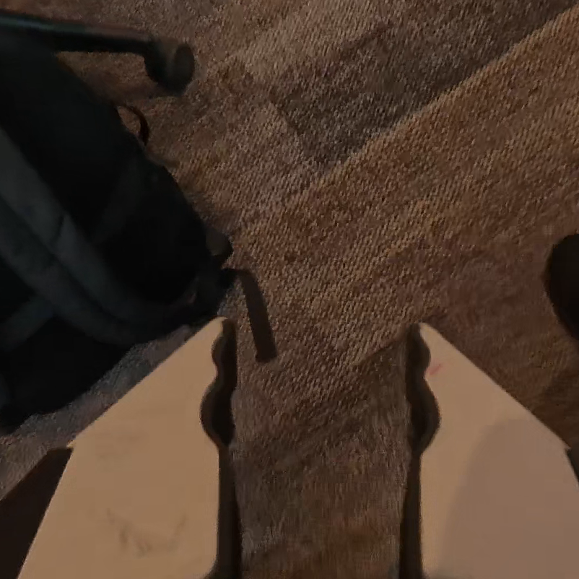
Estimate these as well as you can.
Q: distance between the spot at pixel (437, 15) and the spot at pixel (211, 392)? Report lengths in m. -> I'd say 0.927 meters.
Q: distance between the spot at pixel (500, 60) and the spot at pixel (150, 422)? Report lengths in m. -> I'd say 0.892 meters.
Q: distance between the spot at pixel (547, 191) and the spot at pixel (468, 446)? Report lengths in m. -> I'd say 0.768 meters.
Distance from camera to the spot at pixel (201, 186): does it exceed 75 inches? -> No
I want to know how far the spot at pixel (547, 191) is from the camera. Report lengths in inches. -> Somewhere near 30.5 inches.
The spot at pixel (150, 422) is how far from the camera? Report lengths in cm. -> Depth: 9.7 centimeters.
